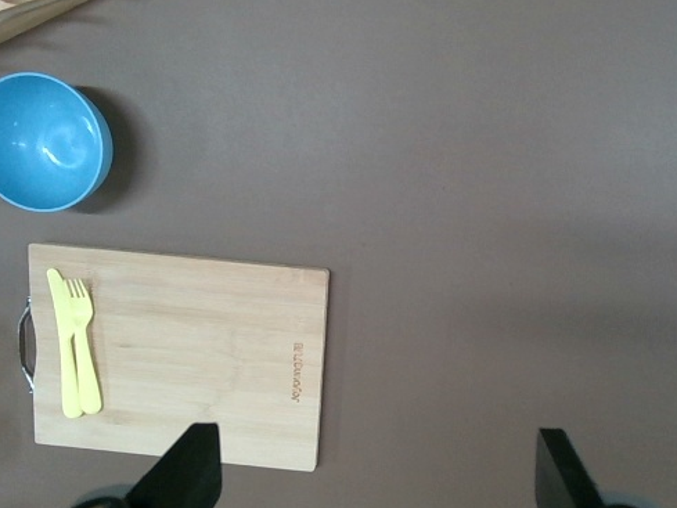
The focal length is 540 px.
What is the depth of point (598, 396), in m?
0.61
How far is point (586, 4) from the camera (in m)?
0.55
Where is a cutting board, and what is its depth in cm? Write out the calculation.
Location: (201, 339)
Edges: (36, 345), (321, 370)
Size in the image = √((321 - 36)² + (370 - 345)²) = 286 px
True size ≈ 32.6 cm
Distance from the camera = focal length · true size / size in the image = 540 · 32.6 / 286 = 61.6 cm
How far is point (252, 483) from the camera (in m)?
0.64
